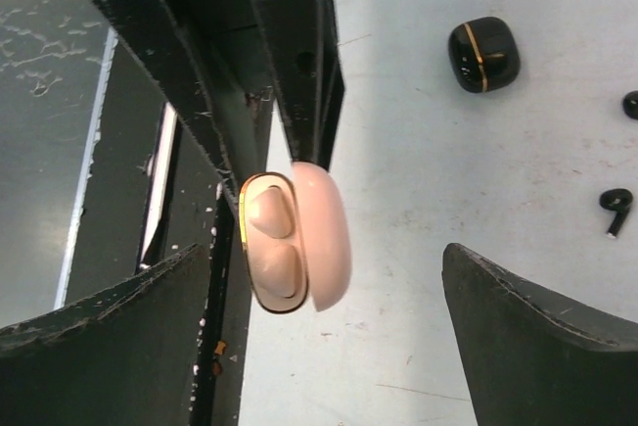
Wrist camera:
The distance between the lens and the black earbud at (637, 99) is 10.8 inches.
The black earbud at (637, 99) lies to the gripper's right.
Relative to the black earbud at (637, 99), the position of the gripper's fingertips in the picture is lower.
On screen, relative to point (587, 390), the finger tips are higher.
